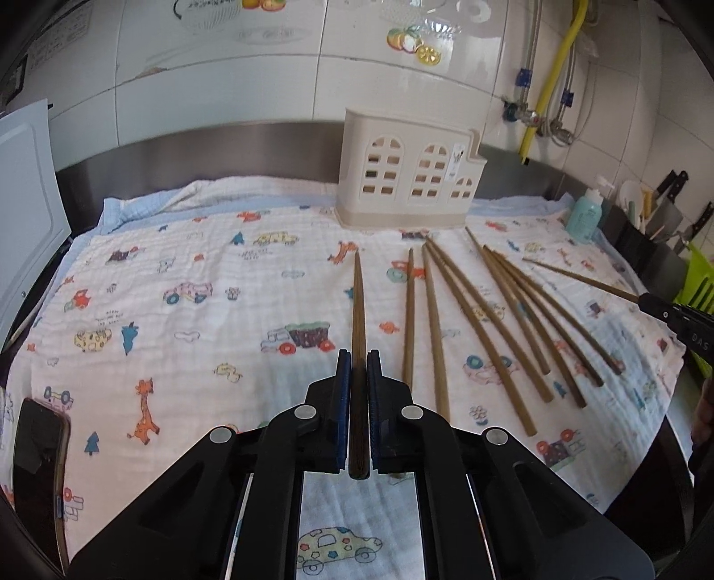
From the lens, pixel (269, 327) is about 20.4 cm away.
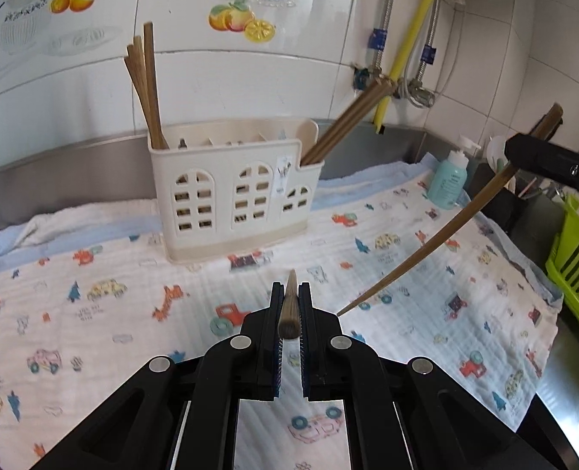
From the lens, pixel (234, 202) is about 26.9 cm away.
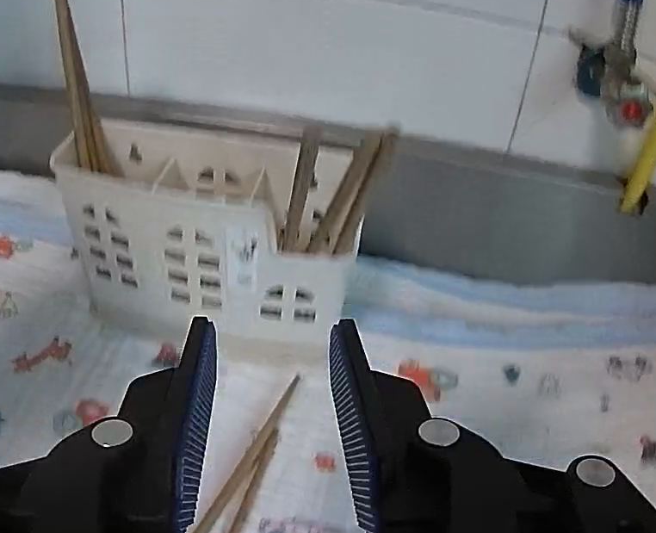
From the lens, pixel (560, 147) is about 40.7 cm away.
